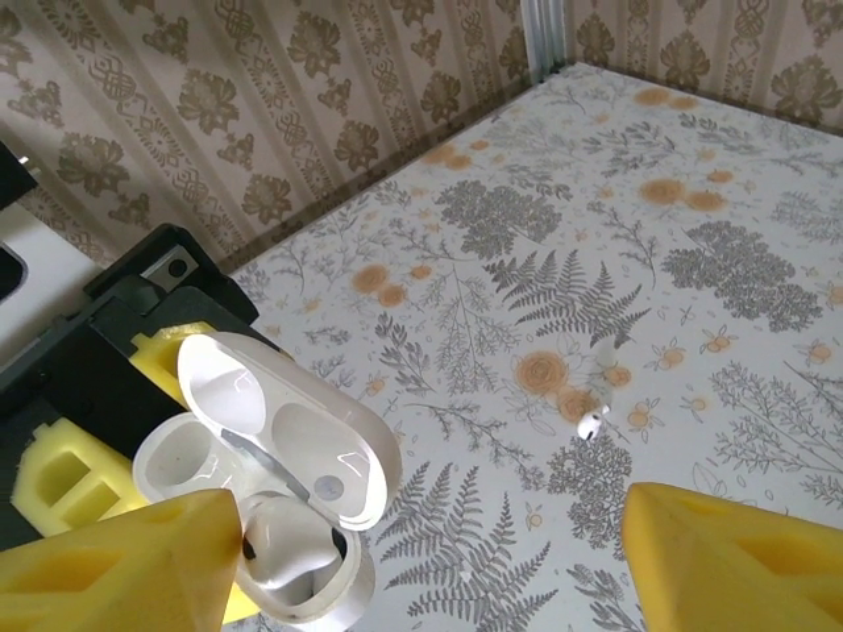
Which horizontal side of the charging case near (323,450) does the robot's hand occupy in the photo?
right

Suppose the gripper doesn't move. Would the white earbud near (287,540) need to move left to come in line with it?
no

